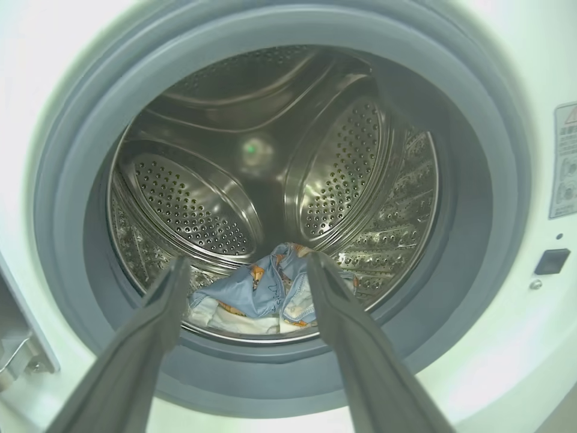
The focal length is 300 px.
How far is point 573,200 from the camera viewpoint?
0.215 meters

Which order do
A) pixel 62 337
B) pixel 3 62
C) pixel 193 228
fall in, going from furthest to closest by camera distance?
pixel 193 228 > pixel 62 337 > pixel 3 62

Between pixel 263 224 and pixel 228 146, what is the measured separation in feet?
0.553

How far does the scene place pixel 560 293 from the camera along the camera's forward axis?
255mm

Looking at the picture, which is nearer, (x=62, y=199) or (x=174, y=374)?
(x=62, y=199)

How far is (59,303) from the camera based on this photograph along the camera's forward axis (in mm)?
176

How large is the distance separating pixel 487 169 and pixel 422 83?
7.1 centimetres

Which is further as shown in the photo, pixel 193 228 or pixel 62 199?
pixel 193 228

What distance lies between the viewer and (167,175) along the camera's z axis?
1.639ft

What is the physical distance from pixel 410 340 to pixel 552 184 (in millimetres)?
164

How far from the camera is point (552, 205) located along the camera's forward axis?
0.214 m

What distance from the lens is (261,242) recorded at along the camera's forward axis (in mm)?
587

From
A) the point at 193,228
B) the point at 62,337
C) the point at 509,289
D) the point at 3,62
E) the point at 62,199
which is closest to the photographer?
the point at 3,62

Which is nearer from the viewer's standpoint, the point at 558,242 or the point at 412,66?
the point at 412,66

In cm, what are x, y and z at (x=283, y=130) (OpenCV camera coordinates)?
(-0.9, -14.0, 47.6)

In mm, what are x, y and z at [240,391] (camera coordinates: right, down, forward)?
(-45, 161, 270)

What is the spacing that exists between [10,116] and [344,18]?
0.542ft

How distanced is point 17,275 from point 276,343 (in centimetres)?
26.2

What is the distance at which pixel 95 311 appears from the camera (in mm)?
187

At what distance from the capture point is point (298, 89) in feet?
1.465

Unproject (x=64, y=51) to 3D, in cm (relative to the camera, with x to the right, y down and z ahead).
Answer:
(-10.1, -7.4, 11.7)

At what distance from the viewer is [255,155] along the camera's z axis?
1.603 feet

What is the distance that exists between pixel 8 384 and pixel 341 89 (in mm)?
506
